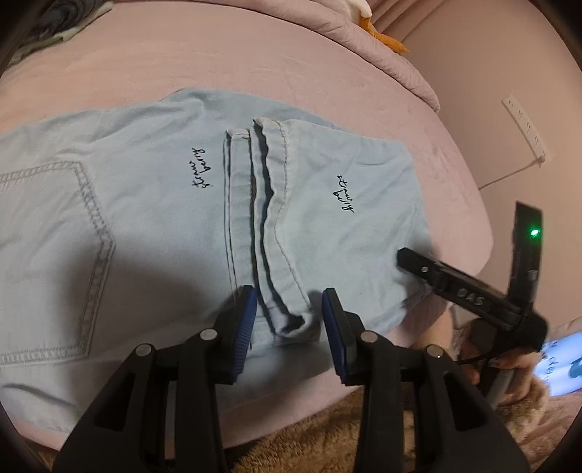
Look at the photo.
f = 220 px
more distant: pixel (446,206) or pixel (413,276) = Pixel (446,206)
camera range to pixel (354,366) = 0.07 m
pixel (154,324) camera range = 0.09 m
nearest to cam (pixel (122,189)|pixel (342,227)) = Pixel (122,189)
